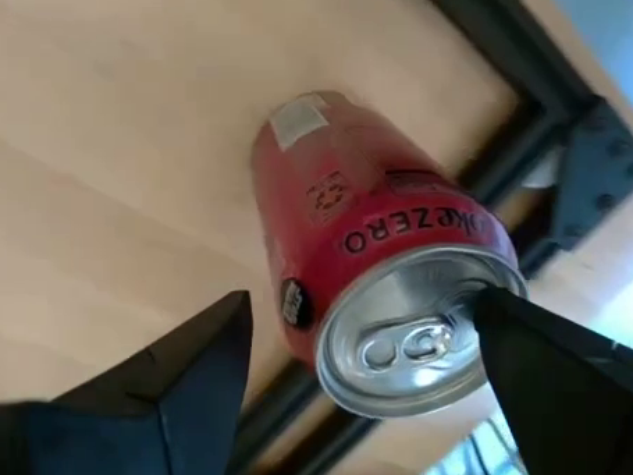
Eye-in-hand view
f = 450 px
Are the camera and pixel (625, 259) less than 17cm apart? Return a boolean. False
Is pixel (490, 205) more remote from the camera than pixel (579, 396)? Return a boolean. True
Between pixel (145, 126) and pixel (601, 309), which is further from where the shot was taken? Pixel (601, 309).
